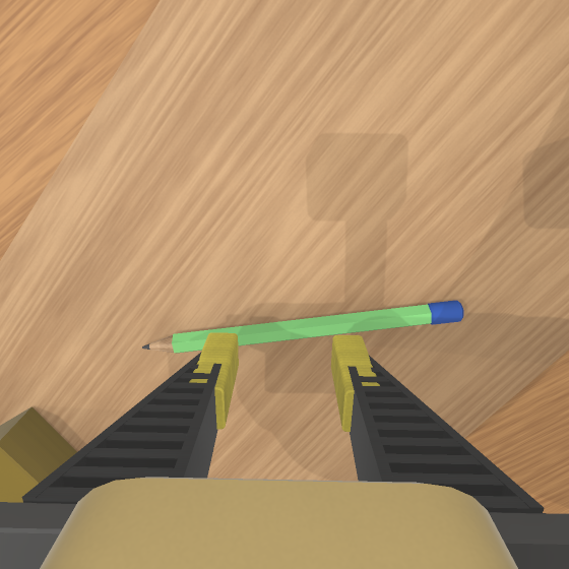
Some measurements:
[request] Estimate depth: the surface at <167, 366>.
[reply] Approximately 0.176 m.
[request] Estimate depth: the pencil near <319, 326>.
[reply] Approximately 0.161 m.
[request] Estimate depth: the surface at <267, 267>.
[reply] Approximately 0.161 m.
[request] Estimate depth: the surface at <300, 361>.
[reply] Approximately 0.176 m.
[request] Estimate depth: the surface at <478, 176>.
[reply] Approximately 0.150 m.
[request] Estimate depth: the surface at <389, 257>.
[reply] Approximately 0.161 m.
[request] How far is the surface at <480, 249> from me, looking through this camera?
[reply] Approximately 0.160 m.
